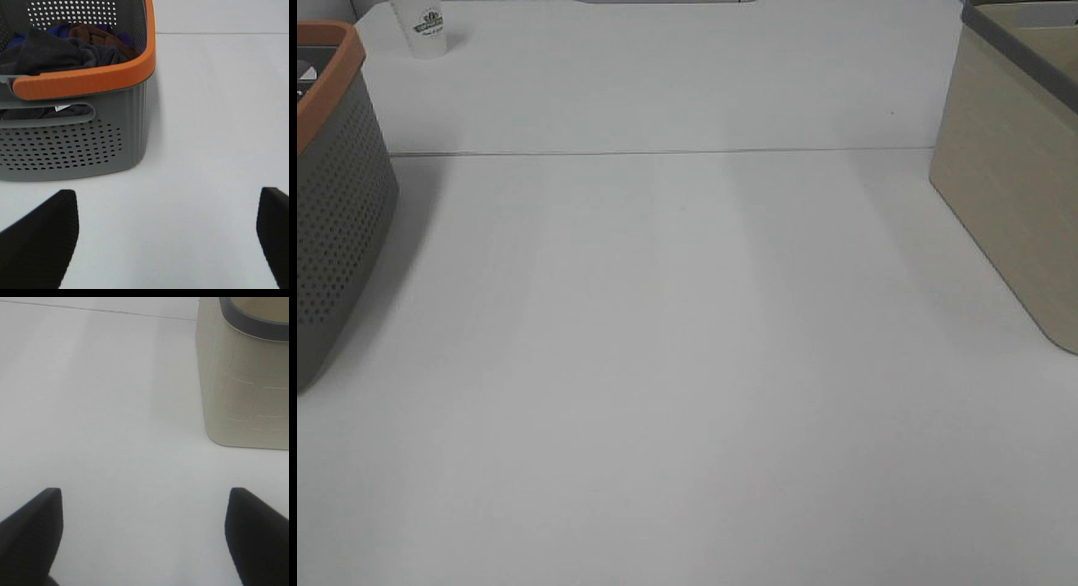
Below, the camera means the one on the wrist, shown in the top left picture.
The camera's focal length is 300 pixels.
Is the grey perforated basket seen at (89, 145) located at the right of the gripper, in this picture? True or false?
False.

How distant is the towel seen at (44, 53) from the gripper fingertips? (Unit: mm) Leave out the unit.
363

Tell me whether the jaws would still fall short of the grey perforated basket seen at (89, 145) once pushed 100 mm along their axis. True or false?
True.

